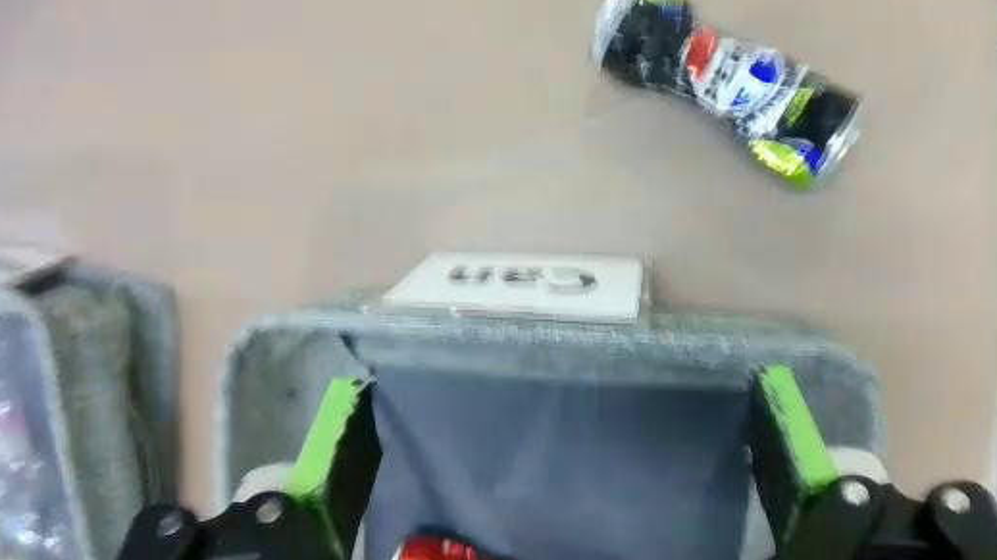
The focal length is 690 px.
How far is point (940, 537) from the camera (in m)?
0.080
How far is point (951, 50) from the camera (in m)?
0.338
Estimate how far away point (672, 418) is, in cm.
32.7
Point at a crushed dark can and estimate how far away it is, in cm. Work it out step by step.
Location: (793, 118)
Opposite edges: (603, 4), (845, 153)
Apparent size = √((845 - 603)² + (153 - 4)²) = 284 px
Actual size ≈ 13.1 cm
Depth = focal length · actual size / apparent size = 690 · 13.1 / 284 = 31.8 cm
